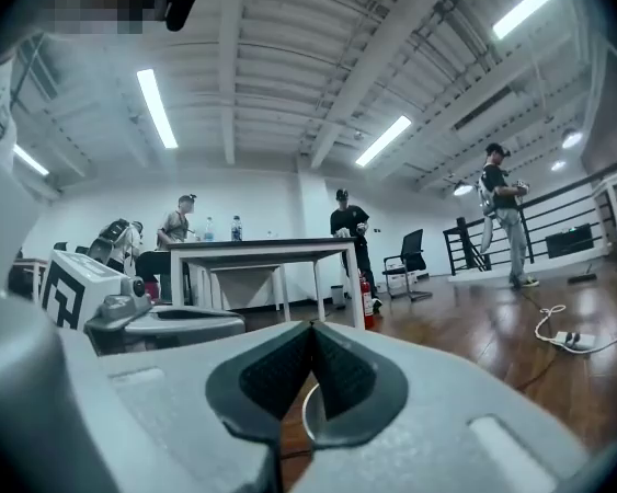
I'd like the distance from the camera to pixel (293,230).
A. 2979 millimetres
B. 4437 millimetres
A

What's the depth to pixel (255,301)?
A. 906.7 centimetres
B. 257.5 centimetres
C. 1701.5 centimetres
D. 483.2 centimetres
B

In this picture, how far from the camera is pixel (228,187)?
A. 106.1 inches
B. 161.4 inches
A

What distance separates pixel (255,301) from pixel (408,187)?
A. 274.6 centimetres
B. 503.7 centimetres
B

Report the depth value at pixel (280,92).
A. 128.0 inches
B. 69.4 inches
B

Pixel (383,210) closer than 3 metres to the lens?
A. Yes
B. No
B

